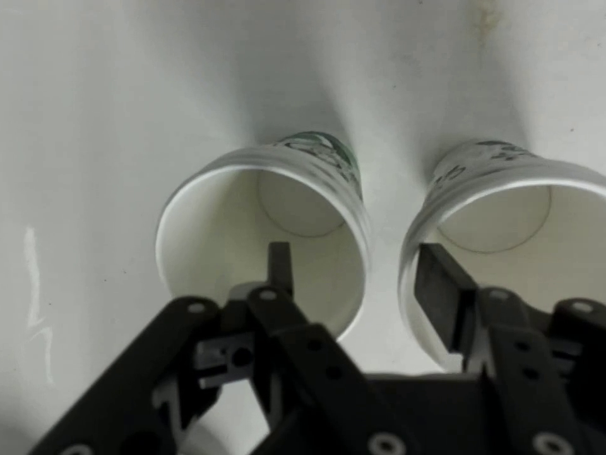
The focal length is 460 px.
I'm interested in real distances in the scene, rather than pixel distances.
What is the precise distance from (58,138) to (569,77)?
33.7cm

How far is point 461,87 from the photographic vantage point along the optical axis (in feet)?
0.902

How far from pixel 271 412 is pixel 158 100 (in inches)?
10.17

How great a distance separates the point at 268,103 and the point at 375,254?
12.4cm

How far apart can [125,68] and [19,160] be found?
0.125 meters

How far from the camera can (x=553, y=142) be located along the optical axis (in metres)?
0.277

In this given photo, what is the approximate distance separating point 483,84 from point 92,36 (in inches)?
9.92

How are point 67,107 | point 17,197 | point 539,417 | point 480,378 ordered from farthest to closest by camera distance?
point 17,197, point 67,107, point 480,378, point 539,417

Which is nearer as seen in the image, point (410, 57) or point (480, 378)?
point (480, 378)

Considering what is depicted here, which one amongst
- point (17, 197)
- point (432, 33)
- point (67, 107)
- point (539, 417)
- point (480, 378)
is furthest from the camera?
point (17, 197)

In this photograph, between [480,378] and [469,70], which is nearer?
[480,378]

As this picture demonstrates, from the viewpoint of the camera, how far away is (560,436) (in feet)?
0.241

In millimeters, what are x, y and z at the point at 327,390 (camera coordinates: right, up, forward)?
(4, -29, 83)

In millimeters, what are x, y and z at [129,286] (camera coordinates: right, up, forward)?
(-143, -49, 371)

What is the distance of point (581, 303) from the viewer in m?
0.124

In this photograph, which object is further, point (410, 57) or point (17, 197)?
point (17, 197)

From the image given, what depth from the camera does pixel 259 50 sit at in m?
0.288

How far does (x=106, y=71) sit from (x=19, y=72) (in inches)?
2.86

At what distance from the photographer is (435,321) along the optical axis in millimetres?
154

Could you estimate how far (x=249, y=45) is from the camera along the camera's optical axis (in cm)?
28.8

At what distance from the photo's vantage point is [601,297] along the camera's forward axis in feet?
0.696

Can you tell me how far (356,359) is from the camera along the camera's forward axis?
1.157 feet

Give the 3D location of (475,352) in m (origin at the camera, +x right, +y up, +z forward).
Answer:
(0.042, -0.031, 0.117)
